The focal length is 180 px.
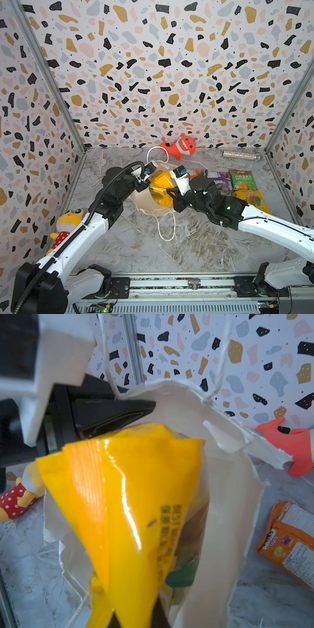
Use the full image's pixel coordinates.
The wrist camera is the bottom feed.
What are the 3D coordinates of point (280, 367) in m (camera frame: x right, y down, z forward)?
(0.291, -0.234, 0.454)

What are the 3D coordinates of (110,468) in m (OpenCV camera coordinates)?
(-0.017, -0.001, 0.061)

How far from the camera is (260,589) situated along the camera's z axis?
324 millimetres

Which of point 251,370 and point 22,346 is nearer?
point 22,346

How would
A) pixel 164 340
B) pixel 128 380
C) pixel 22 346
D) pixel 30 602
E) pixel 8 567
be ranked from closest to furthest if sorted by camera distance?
1. pixel 22 346
2. pixel 30 602
3. pixel 8 567
4. pixel 164 340
5. pixel 128 380

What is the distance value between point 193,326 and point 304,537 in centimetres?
54.3

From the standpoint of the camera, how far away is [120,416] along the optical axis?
15.0 centimetres

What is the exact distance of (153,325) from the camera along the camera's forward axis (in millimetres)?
579

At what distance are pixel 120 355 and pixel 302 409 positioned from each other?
0.59 meters

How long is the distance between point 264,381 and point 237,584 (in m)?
0.46

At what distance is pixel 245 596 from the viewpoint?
319mm

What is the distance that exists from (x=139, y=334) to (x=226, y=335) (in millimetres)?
330

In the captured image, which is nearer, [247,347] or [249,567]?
[249,567]

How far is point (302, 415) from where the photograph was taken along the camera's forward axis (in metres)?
0.49

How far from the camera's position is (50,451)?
0.12 meters

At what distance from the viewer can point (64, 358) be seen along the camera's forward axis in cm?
6.9

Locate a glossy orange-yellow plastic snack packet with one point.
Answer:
[121,491]

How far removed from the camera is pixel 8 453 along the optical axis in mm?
121
